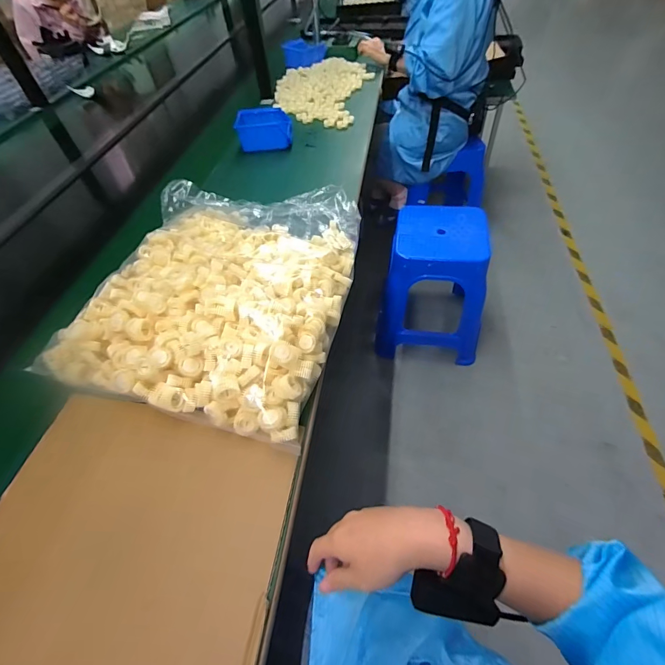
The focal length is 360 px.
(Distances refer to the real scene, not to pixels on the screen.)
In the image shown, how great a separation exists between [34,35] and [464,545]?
287.1 centimetres

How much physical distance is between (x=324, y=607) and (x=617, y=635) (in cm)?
33.8

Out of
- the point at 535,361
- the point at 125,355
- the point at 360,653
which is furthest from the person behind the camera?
the point at 535,361

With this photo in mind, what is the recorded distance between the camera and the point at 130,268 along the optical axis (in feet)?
1.984

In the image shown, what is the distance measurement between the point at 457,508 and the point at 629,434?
0.592 meters

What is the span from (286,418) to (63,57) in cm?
222.5

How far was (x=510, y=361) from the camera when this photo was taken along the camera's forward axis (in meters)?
1.411

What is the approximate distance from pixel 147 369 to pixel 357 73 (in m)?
1.336

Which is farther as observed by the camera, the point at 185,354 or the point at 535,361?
the point at 535,361

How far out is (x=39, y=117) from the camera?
1.402m

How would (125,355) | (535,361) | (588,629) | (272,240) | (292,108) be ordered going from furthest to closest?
(535,361)
(292,108)
(272,240)
(125,355)
(588,629)

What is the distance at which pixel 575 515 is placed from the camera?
3.541ft

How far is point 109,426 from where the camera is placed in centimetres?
47.0

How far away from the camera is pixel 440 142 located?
56.75 inches

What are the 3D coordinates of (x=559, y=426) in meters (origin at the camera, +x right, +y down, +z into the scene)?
(0.756, 0.314, 1.215)

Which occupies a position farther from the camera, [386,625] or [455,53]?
[455,53]

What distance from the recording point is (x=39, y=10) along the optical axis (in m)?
1.874

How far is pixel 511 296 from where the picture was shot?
1646 millimetres

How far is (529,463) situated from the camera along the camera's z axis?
1.190 m

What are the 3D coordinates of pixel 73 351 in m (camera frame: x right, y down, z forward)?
(-0.377, 0.027, 0.530)

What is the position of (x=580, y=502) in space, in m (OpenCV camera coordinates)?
(0.744, 0.510, 1.092)

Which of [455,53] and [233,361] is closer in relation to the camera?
[233,361]

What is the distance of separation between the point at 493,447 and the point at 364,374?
0.511m
